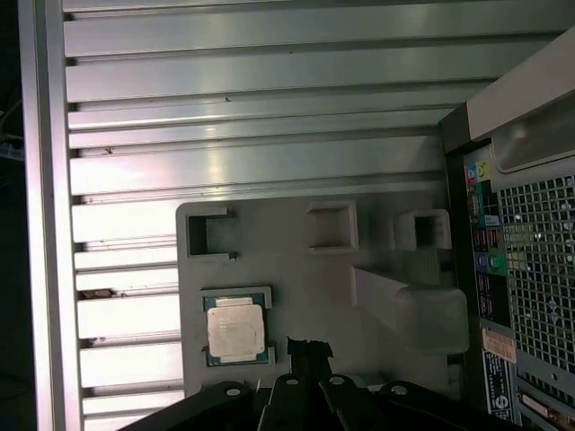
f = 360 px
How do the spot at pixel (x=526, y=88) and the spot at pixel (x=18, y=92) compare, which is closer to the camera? the spot at pixel (x=526, y=88)
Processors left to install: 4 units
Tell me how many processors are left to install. There are 4 units left to install.
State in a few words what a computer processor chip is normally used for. Running a computer's instructions
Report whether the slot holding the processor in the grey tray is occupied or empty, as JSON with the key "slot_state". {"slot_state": "occupied"}
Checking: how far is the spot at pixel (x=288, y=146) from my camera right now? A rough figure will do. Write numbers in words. thirty centimetres
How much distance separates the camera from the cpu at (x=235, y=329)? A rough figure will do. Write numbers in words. twenty-seven centimetres
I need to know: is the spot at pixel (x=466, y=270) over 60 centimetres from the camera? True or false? false
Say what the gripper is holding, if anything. The gripper does not appear to be holding anything.
